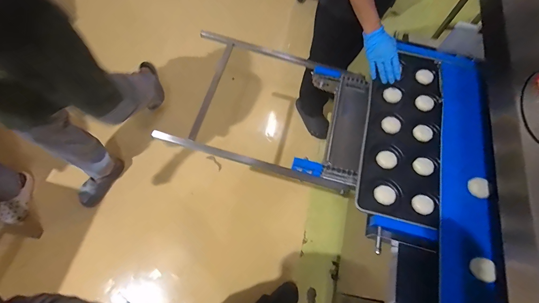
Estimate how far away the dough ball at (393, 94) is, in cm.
92.1
